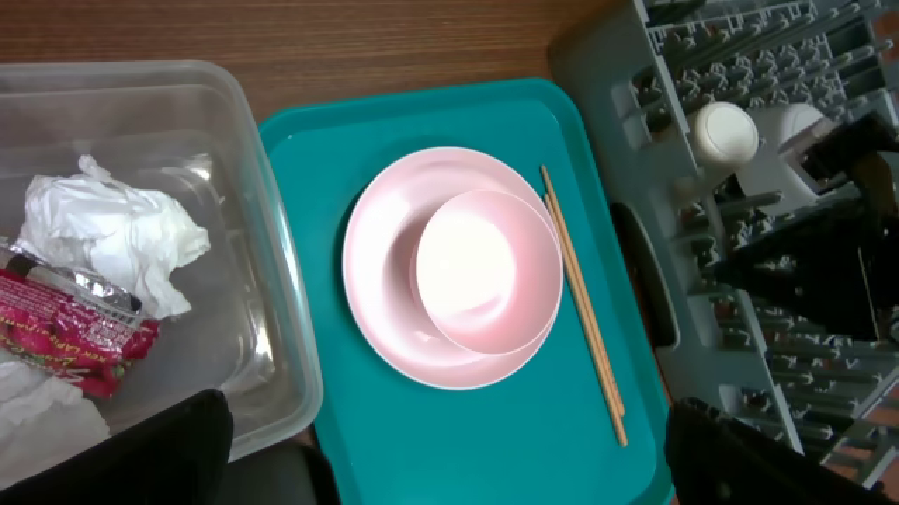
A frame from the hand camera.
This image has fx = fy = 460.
The forward distance from the fingertips along the approach axis to the white cup is 29.6 cm.
Measured from the fingertips, the napkins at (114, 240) are 24.4 cm away.
Aligning the TCP with the white cup requires a shift to the right.
